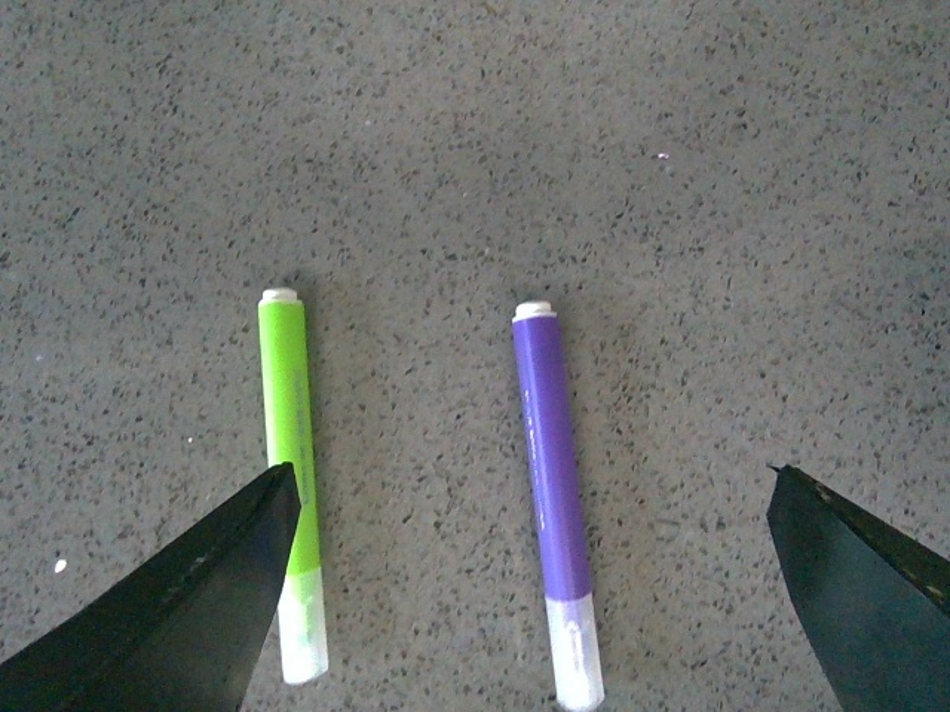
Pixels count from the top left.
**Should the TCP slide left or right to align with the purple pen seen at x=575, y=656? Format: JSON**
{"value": "right"}

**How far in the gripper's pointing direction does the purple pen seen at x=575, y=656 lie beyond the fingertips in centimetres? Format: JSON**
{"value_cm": 3.4}

